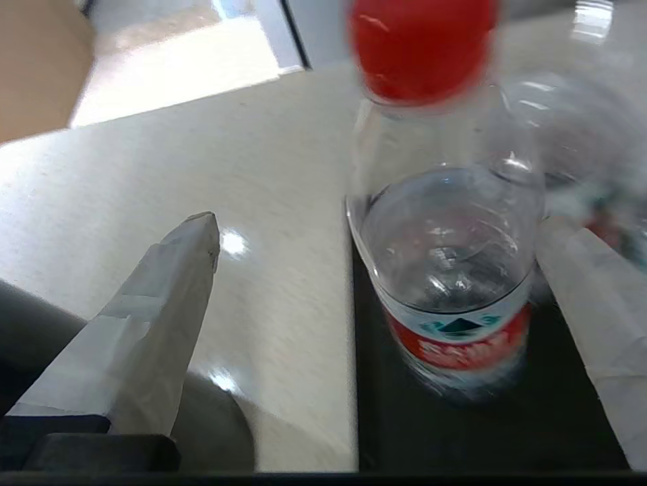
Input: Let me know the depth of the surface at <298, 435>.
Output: Estimated at 10.2 in.
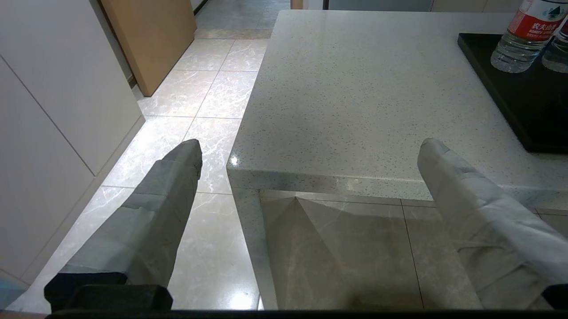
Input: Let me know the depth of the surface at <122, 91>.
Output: Estimated at 64.6 in.
